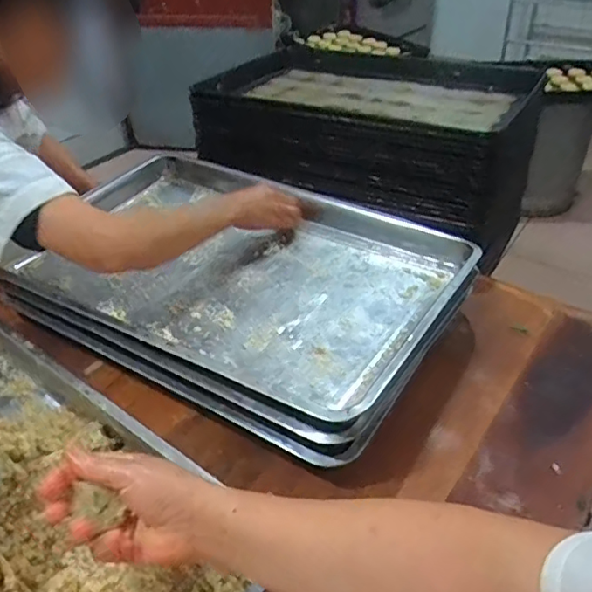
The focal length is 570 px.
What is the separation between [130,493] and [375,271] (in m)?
0.492

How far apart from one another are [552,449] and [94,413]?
1.677 ft

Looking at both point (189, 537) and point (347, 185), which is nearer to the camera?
point (189, 537)

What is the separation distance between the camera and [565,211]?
7.084 ft

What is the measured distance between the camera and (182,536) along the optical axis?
41.3 centimetres

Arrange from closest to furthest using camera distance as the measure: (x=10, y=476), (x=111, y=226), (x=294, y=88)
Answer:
1. (x=10, y=476)
2. (x=111, y=226)
3. (x=294, y=88)

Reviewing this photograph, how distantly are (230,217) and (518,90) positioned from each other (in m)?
0.841

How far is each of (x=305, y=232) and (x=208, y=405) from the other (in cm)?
35.4

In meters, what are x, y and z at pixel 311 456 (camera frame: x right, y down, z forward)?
(0.015, 0.162, 0.572)

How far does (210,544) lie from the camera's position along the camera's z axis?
1.335ft

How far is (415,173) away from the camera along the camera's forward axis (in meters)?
0.932

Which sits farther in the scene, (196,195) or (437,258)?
(196,195)

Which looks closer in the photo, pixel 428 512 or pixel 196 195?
pixel 428 512

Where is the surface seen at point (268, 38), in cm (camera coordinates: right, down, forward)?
(-12.3, -115.3, 254.0)

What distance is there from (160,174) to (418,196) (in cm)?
45.5

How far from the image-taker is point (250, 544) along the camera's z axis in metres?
0.401

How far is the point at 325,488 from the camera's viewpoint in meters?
0.605

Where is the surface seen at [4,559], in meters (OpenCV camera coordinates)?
(-0.242, 0.219, 0.470)

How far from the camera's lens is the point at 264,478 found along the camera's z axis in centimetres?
61.6

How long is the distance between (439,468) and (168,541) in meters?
0.306

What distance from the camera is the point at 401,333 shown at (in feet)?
2.271

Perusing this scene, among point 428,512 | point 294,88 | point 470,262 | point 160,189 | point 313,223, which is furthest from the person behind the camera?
point 294,88

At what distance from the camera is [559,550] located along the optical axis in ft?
1.033
